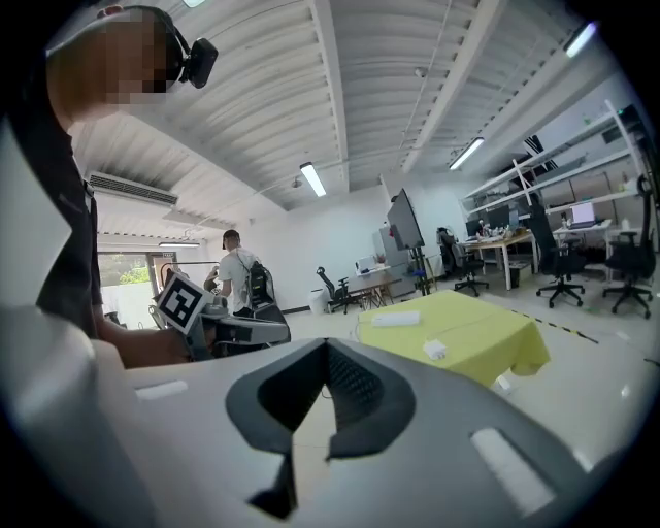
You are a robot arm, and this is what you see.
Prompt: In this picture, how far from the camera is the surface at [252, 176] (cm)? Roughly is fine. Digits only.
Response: 240

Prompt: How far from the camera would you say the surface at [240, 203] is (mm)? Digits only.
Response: 3143

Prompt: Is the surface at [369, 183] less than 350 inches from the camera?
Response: Yes.

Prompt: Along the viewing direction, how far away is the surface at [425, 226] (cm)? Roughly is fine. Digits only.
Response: 333

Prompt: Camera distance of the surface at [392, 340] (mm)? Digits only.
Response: 538

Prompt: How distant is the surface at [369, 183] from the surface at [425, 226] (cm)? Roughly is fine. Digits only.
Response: 178

